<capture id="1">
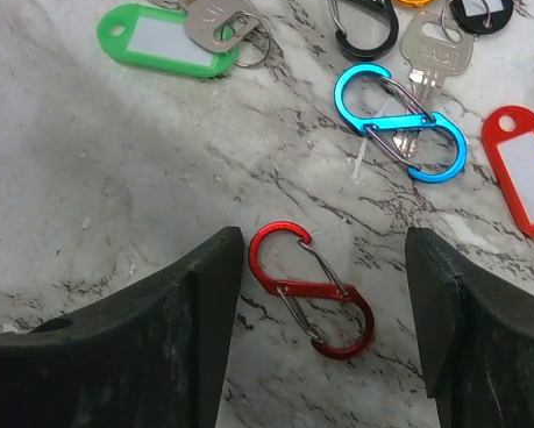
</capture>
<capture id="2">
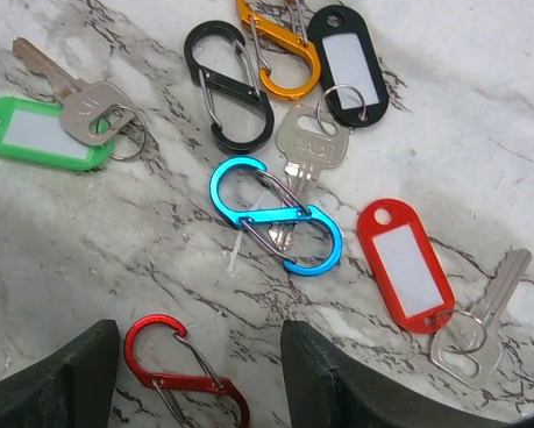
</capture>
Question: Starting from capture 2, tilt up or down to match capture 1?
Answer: down

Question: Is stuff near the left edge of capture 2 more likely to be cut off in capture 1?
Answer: no

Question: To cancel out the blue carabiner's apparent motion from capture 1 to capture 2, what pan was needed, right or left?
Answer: left

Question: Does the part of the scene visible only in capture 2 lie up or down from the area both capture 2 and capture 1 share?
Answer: up

